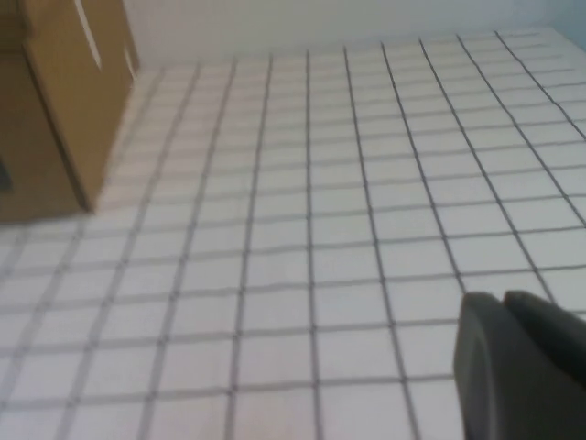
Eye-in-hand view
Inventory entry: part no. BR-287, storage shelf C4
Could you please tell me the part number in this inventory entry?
The part number is BR-287.
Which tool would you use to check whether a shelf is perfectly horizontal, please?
A spirit level
quick q: the table located at <311, 230> under 18 cm from the cam? True or false?
false
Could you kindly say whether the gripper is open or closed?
That can't be told from this photo, because at most one dark part of the gripper is in view at the edge.
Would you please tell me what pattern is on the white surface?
It has a grid of dark crossing lines.
Calculate the distance from the table located at <311, 230> to the spot at <418, 312>. [cm]
11.3 cm
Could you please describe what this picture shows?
It shows a white surface marked with dark grid lines, with part of a brown, box-like object at the upper left and a dark, rounded shape at the lower right.
